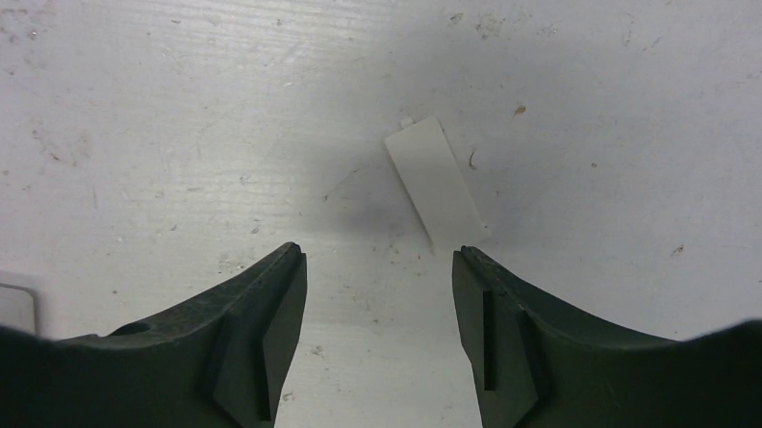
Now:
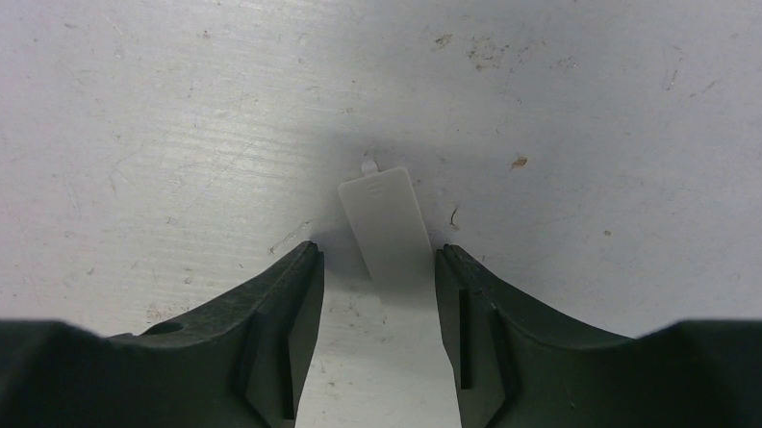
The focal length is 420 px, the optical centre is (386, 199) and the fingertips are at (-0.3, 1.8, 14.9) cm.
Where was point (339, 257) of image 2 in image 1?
[383, 199]
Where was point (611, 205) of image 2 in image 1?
[594, 141]
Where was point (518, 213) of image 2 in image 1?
[522, 152]
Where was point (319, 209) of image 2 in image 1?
[365, 158]
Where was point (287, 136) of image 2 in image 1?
[341, 98]
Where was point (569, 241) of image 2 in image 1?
[564, 174]
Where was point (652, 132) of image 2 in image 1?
[618, 80]
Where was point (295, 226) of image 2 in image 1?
[345, 174]
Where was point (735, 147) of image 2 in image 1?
[682, 88]
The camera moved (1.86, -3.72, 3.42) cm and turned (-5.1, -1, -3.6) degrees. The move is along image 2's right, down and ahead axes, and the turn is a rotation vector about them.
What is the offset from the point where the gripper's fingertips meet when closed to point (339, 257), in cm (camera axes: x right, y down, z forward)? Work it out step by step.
In image 1: (383, 199)
Lens distortion: small
With the camera's turn undone = (383, 199) rotated by (5.1, 1, 3.6) degrees = (392, 162)
Disparity in y = 162 − 257 = -95 px
Pixels from centre = 162 − 199 = -37 px
Depth = (focal length × move down − pixels from centre × move ahead) ÷ disparity = (420 × (-3.72) − (-37) × 3.42) ÷ (-95) = (-1562.4 − (-126.54)) ÷ (-95) = -1435.86 ÷ (-95) = 15.1 cm
Right of the camera = (x − centre x) × depth ÷ focal length = (339 − 386) × 15.1 ÷ 420 = -1.7 cm
Down from the camera = (y − centre y) × depth ÷ focal length = (257 − 199) × 15.1 ÷ 420 = 2.1 cm
Offset = (right, down, depth) − fingertips = (-1.7, 2.1, 15.1) − (-0.3, 1.8, 14.9) = (-1.4, 0.3, 0.2) cm
Would the fingertips close on that exact spot? yes
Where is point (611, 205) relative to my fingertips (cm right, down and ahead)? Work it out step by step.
In image 1: (594, 141)
Lens distortion: small
With the camera's turn undone = (594, 141) rotated by (5.1, 1, 3.6) degrees = (611, 115)
Disparity in y = 115 − 205 = -90 px
Pixels from centre = 115 − 199 = -84 px
Depth = (focal length × move down − pixels from centre × move ahead) ÷ disparity = (420 × (-3.72) − (-84) × 3.42) ÷ (-90) = (-1562.4 − (-287.28)) ÷ (-90) = -1275.12 ÷ (-90) = 14.2 cm
Right of the camera = (x − centre x) × depth ÷ focal length = (611 − 386) × 14.2 ÷ 420 = 7.6 cm
Down from the camera = (y − centre y) × depth ÷ focal length = (205 − 199) × 14.2 ÷ 420 = 0.2 cm
Offset = (right, down, depth) − fingertips = (7.6, 0.2, 14.2) − (-0.3, 1.8, 14.9) = (7.9, -1.6, -0.7) cm
Would the fingertips close on that exact spot? no
